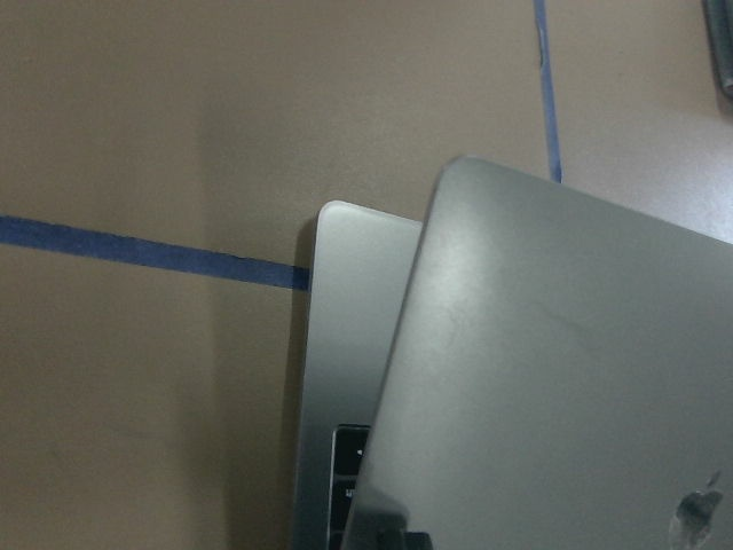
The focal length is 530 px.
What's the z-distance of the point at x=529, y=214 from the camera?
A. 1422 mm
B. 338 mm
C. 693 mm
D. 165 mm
D
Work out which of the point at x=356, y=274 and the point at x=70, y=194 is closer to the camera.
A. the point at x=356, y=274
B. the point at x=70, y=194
B
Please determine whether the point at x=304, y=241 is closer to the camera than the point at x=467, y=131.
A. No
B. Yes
B
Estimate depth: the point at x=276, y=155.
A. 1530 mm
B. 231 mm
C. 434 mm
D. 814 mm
B
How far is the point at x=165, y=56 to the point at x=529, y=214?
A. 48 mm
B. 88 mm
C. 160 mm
C
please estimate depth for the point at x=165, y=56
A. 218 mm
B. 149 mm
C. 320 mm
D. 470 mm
A
